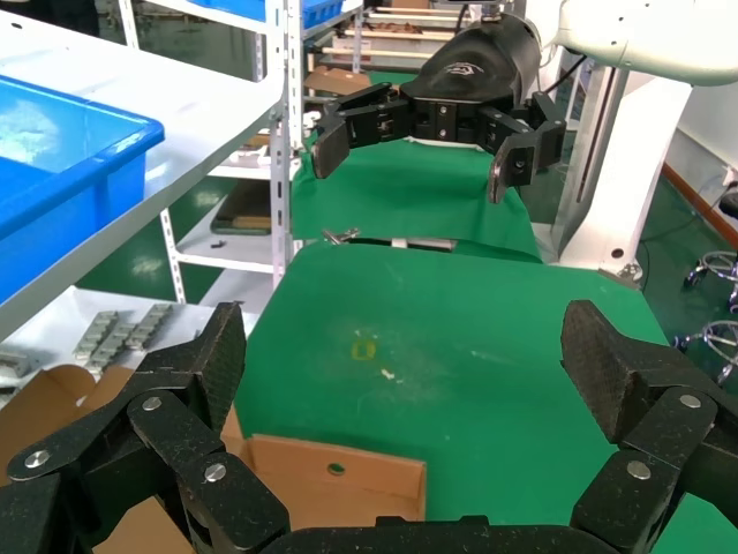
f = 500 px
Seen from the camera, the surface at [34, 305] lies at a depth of 30 cm.
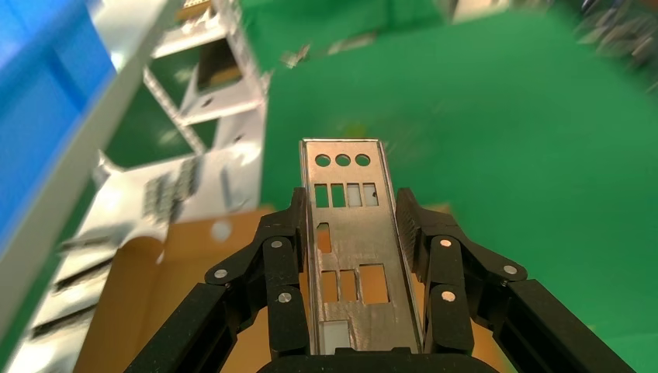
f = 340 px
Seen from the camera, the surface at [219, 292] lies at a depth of 10 cm.
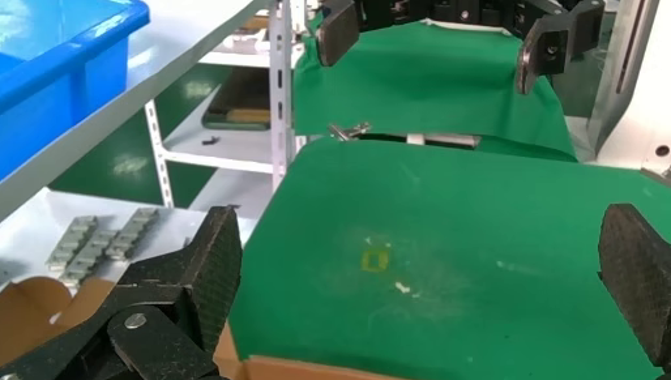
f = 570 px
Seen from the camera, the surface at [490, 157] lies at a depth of 88 cm.
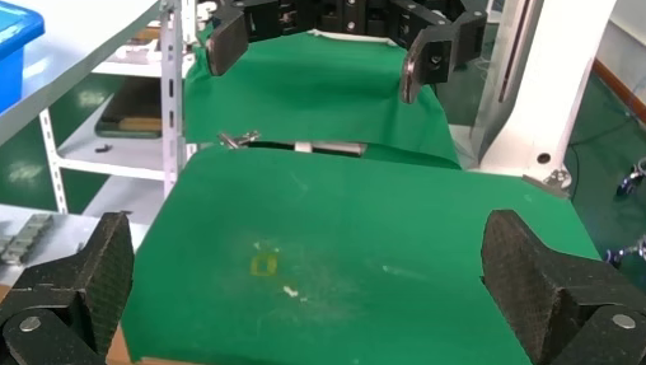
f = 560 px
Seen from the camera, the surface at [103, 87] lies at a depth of 284 cm.
